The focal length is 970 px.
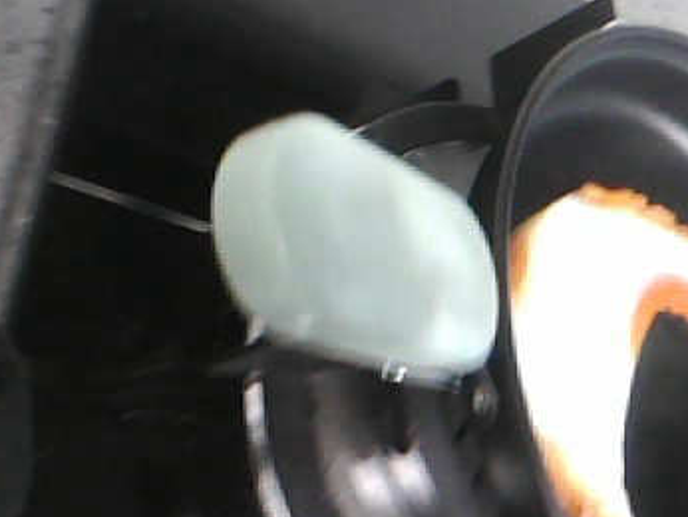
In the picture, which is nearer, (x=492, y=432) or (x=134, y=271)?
(x=492, y=432)

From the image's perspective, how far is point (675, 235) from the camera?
10.49 inches

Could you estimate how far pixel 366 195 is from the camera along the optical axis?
149 millimetres

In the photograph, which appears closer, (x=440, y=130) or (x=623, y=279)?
(x=623, y=279)

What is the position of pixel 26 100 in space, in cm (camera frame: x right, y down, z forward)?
(-7.9, -3.9, 24.2)

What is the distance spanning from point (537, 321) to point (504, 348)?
0.105ft

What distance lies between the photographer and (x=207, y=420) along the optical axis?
0.249 meters

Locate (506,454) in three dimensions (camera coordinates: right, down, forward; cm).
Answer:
(3.2, 3.9, 19.7)

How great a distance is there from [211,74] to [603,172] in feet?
0.372

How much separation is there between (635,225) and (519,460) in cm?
9.1

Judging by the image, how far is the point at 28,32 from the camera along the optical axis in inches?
9.73

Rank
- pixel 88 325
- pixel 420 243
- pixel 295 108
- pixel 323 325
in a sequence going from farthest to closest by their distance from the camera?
pixel 295 108
pixel 88 325
pixel 420 243
pixel 323 325

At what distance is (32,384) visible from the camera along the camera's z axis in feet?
0.735

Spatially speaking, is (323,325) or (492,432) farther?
(492,432)

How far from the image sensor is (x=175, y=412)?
0.244 m

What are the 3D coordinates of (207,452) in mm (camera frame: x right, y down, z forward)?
(-34, 48, 247)

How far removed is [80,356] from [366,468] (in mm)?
79

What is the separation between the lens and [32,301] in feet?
0.749

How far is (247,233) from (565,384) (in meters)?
0.116

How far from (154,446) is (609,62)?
0.151 m

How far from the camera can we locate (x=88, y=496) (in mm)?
226

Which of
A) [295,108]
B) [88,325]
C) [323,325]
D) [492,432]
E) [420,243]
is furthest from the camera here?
[295,108]

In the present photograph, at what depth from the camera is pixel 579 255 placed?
23.8 centimetres
